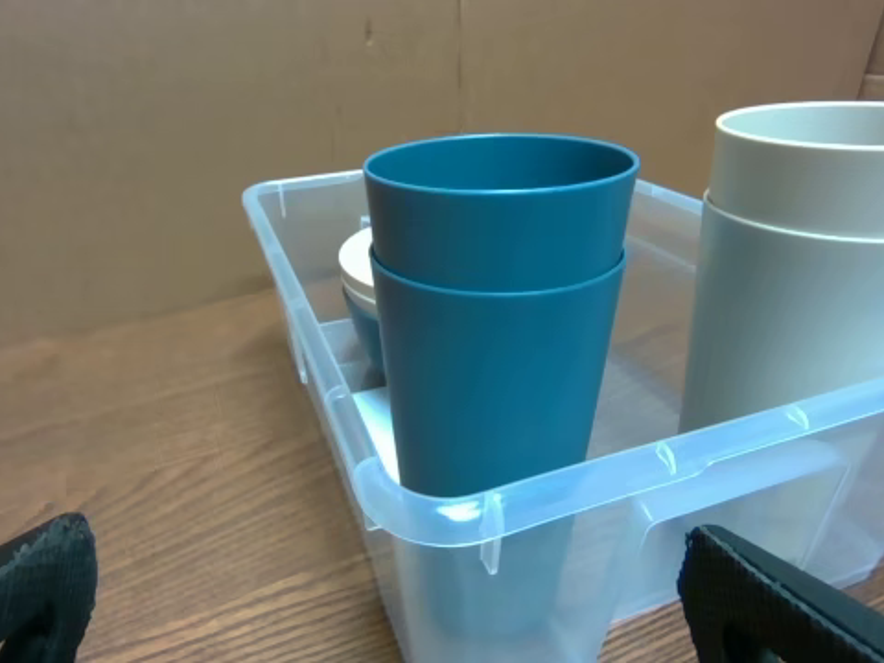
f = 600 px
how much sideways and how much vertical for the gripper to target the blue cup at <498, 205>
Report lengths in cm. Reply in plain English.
Just 2.8 centimetres right and 3.3 centimetres up.
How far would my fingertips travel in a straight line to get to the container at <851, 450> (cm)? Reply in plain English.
Distance is 20.9 centimetres.
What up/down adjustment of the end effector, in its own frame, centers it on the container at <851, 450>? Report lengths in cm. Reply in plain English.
It's 6.2 centimetres down in the gripper's frame.
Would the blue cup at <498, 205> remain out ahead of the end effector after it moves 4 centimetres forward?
Yes.
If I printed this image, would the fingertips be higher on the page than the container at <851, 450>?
No.
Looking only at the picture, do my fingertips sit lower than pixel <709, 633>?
No.
